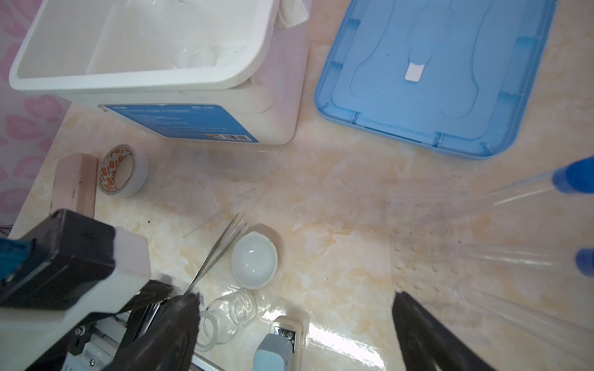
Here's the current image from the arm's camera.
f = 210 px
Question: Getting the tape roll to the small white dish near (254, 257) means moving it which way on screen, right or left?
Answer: right

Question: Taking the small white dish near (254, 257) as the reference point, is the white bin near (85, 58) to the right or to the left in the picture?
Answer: left

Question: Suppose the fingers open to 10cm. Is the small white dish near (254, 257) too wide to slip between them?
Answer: nope

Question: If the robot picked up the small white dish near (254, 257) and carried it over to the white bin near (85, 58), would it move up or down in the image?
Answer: up

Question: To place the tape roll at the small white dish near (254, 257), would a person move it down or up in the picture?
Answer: down

